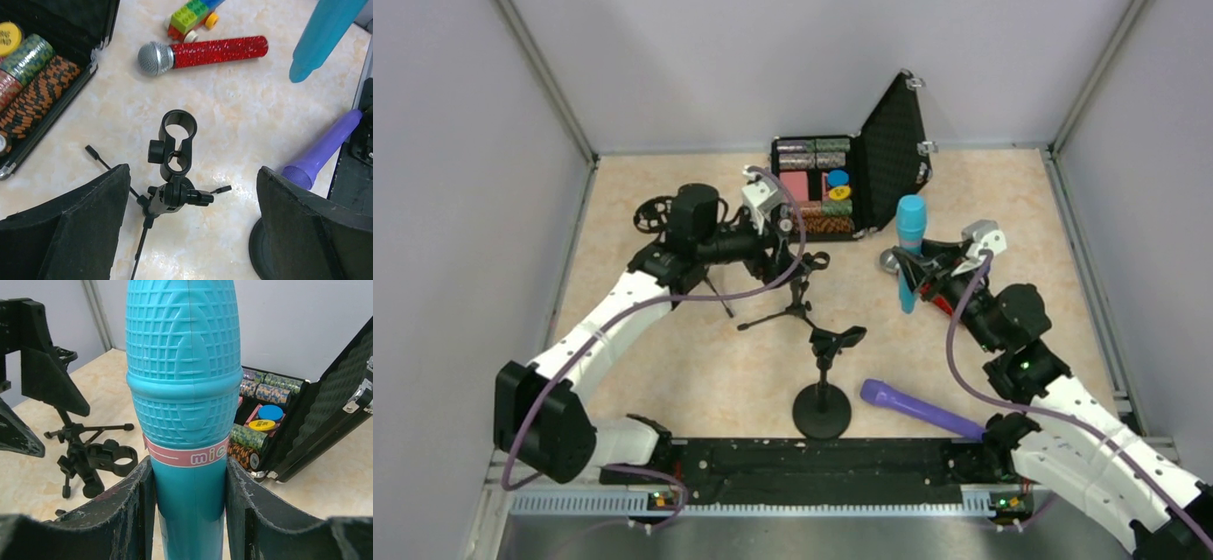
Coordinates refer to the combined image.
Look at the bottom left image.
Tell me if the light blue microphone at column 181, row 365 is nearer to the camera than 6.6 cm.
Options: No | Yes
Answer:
No
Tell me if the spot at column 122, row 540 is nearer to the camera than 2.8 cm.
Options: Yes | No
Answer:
No
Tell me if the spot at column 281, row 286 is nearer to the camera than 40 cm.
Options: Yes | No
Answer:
No
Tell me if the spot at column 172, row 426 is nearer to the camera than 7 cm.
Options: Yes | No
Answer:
No
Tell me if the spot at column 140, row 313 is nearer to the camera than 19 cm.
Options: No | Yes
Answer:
Yes
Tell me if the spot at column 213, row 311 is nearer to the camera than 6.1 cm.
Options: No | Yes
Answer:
No
